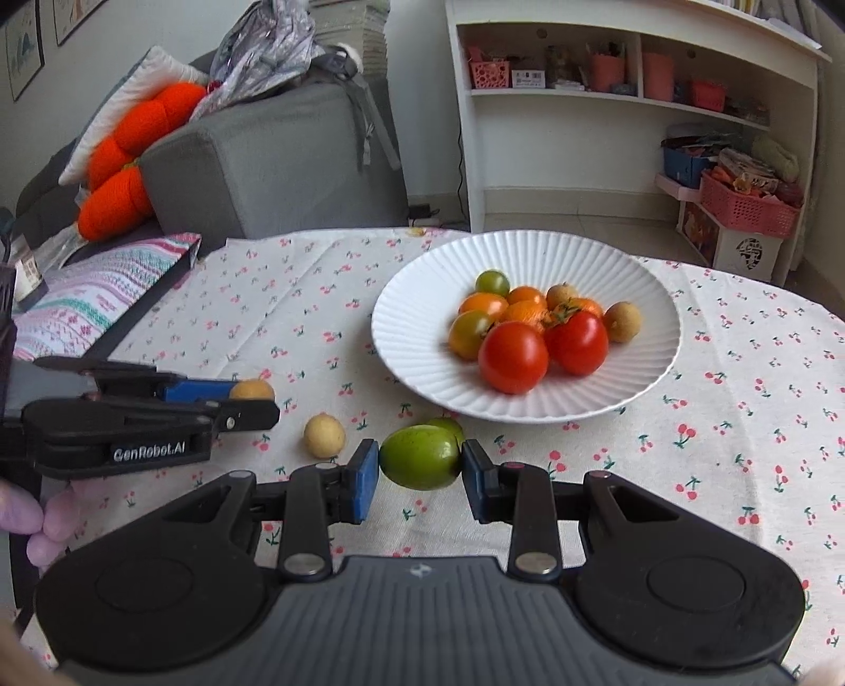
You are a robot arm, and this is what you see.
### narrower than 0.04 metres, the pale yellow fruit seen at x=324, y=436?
Yep.

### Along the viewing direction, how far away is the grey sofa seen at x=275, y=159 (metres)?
0.532 metres.

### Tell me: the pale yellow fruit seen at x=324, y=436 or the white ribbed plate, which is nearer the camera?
The pale yellow fruit.

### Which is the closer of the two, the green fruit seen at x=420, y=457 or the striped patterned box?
The green fruit.

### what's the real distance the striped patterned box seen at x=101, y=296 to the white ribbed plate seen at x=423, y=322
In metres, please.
0.418 metres.

